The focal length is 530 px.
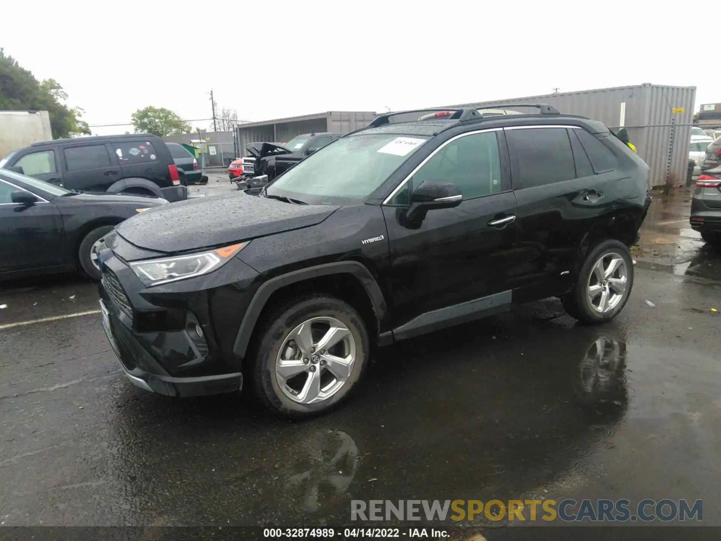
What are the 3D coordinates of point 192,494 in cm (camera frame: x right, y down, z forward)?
(-85, 113, 271)

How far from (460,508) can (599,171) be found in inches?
130

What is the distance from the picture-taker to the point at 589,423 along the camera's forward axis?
3318 mm

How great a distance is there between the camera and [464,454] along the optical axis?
9.91ft

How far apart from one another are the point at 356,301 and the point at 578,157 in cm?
247

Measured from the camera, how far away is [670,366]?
4082mm

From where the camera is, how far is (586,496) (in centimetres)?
268

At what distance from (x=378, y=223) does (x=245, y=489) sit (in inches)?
69.0

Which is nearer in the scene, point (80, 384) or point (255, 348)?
point (255, 348)

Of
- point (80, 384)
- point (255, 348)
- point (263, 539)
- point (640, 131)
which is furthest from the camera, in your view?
point (640, 131)

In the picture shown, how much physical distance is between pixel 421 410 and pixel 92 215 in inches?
193

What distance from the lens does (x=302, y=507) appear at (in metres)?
2.61

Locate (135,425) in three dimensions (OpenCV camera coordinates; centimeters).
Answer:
(-141, 97, 334)

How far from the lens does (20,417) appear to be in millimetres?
3465

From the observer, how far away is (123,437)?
321cm

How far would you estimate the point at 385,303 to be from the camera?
3510 millimetres

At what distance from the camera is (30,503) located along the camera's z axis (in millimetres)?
2648

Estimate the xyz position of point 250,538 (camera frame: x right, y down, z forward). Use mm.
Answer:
(-497, 1212, 2420)

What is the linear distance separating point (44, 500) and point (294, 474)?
124 cm

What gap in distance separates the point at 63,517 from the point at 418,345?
9.29 feet

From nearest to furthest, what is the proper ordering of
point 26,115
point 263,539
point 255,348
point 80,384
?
point 263,539 < point 255,348 < point 80,384 < point 26,115

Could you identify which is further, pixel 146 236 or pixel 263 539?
pixel 146 236
